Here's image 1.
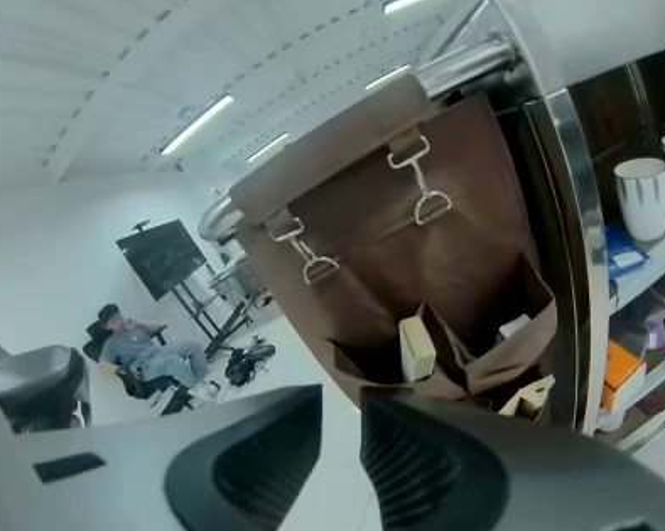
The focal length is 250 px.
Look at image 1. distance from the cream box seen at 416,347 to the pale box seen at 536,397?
250 mm
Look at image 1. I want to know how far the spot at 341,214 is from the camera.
206 mm
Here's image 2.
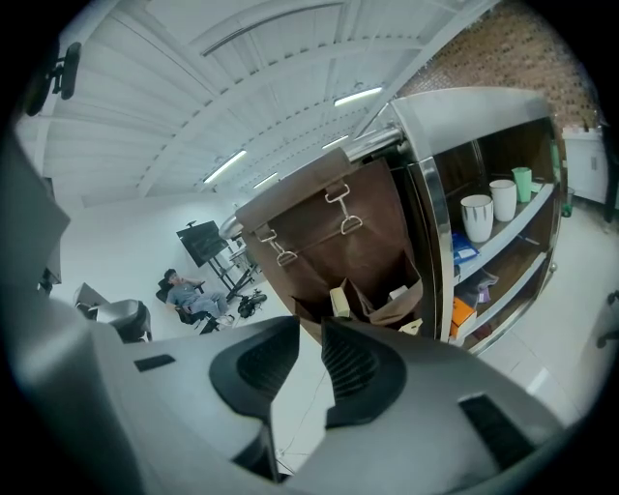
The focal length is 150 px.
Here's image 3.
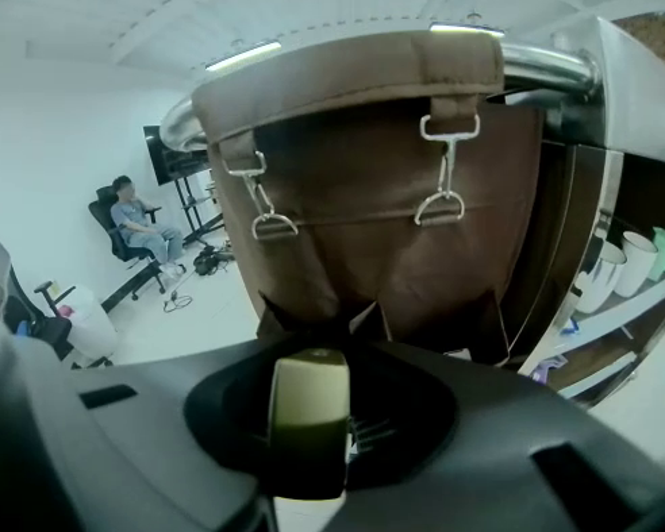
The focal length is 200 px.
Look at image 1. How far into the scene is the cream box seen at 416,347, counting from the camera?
164 mm
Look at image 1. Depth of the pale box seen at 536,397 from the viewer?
251 mm
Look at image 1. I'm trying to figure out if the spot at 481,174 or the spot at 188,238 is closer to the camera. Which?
the spot at 481,174
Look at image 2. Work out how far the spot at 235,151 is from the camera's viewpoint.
2941 mm
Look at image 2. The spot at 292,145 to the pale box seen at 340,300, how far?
4871 mm
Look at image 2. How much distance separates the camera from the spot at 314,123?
3255 mm
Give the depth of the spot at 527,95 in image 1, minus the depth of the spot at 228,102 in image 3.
67 mm
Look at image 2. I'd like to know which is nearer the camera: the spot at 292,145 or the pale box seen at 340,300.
the pale box seen at 340,300
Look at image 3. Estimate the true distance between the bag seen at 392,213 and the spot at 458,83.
83 mm
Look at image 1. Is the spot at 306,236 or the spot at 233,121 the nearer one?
the spot at 306,236
